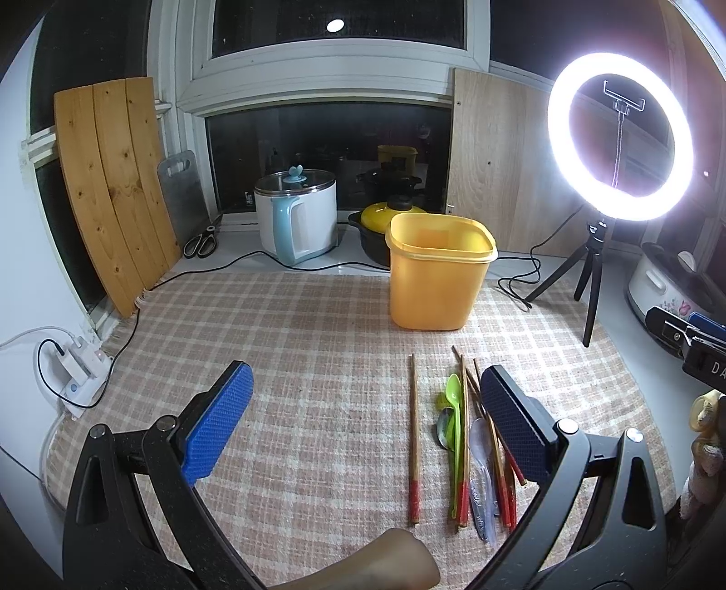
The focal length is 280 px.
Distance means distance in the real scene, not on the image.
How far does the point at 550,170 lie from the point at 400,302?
1.653ft

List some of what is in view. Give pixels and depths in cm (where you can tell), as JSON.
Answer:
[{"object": "power strip", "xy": [73, 391]}, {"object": "white-blue kettle", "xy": [297, 218], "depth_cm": 49.1}, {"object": "black tripod", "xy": [590, 272]}, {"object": "yellow tub", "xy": [438, 272], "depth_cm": 33.6}, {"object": "metal spoon", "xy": [443, 425], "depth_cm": 27.8}, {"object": "green plastic spoon", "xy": [454, 400], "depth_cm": 29.7}]

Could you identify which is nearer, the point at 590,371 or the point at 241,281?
the point at 590,371

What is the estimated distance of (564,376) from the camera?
1.069 feet

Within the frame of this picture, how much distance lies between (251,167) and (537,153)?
2.312 ft

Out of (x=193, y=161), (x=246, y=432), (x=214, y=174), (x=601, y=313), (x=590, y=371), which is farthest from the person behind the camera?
(x=214, y=174)

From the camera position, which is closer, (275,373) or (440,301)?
(275,373)

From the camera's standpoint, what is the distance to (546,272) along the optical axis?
0.555 m

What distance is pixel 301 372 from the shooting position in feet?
1.123

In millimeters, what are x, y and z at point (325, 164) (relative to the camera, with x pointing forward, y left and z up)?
(644, 95, 305)

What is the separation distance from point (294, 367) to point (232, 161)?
58.2cm

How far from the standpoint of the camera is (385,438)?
0.274 meters

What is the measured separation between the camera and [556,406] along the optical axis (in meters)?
0.287

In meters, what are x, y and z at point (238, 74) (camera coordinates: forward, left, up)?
(0.444, 0.281, 0.478)

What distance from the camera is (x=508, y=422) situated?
7.8 centimetres

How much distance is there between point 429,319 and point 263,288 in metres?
0.293

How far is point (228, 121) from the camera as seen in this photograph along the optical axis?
56.4 centimetres

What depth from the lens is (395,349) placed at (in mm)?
379
